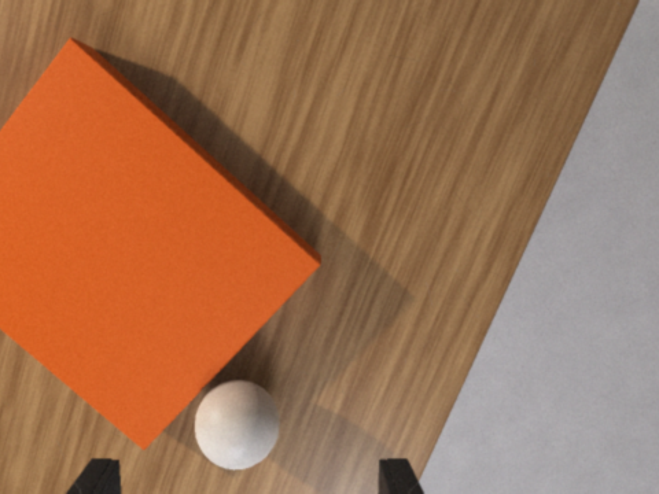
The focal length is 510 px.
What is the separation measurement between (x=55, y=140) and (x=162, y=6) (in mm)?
89

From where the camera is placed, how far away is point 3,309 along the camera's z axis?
0.26m

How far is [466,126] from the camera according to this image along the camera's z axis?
10.71 inches

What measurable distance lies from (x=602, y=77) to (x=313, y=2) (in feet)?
0.50

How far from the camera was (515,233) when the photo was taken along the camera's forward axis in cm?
28.2

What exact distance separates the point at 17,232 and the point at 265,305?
0.445 feet

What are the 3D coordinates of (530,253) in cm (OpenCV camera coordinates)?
(35.4, 1.1, 93.1)

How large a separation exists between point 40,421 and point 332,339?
0.615 ft

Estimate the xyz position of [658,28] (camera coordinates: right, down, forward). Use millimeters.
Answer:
(530, -355, 870)

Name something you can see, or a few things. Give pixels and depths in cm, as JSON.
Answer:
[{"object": "box", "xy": [114, 246], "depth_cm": 25.4}, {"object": "ball", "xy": [236, 424], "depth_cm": 25.2}]

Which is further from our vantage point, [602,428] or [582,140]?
[602,428]

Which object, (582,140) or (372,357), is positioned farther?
(582,140)

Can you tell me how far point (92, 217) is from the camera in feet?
0.82

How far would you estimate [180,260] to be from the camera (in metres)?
0.26

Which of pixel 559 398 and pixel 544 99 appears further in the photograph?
pixel 559 398

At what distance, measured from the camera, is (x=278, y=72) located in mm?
265

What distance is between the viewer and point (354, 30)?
263mm

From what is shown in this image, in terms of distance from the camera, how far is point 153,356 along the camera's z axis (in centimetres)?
26.5
